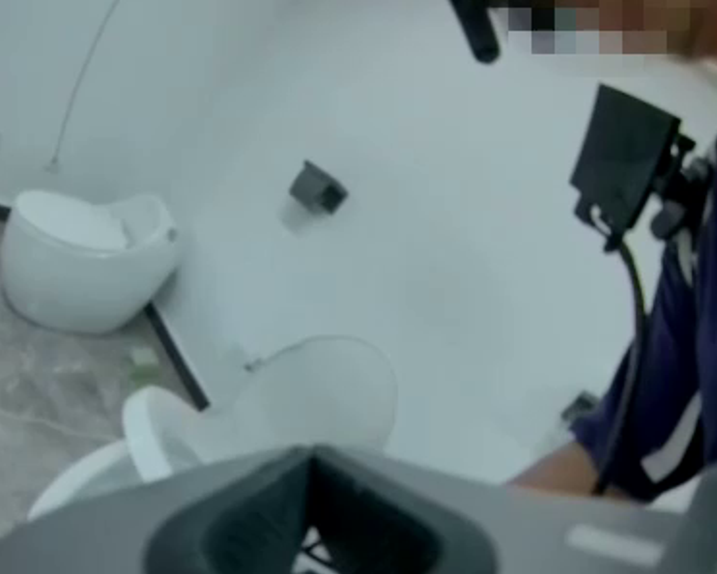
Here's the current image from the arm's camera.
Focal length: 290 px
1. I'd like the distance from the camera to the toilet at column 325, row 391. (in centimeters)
That's 61.7 cm.
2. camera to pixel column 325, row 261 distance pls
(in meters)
Around 1.021 m.
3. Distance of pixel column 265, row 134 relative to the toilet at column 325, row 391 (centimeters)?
Estimated: 117.6 cm.
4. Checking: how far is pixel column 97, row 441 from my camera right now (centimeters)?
It's 62.9 cm away.
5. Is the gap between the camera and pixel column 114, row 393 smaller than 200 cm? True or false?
True
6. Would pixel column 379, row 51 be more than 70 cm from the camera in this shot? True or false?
True
